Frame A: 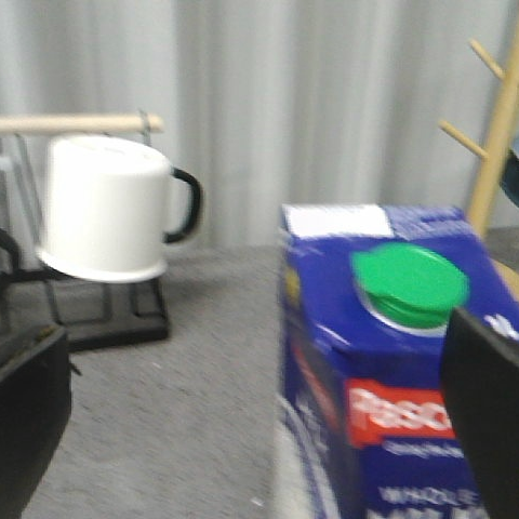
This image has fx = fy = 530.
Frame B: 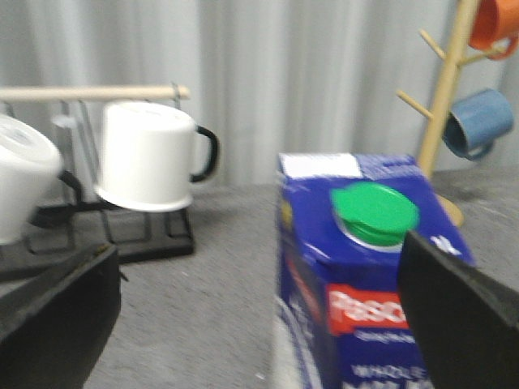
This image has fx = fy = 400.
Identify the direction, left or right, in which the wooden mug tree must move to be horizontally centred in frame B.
left

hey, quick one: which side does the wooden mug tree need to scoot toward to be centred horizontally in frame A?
left

